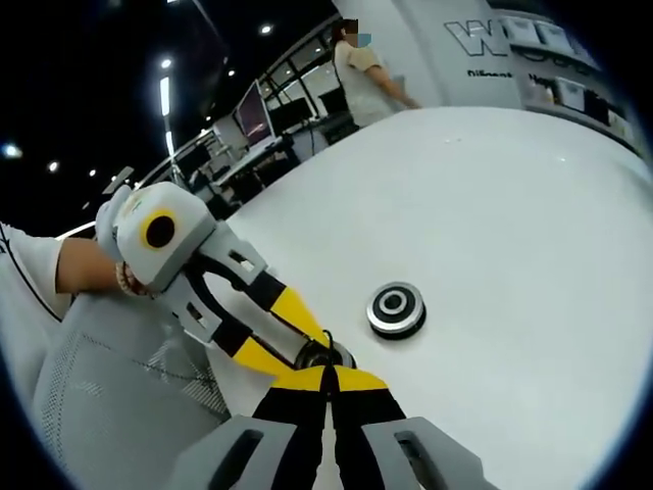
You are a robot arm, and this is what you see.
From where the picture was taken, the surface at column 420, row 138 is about 45.2 centimeters away.
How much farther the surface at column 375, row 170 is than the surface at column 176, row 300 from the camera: 25.3 centimeters.
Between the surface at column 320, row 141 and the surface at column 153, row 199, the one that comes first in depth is the surface at column 153, row 199.
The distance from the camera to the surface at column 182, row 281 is 14.1 centimeters.
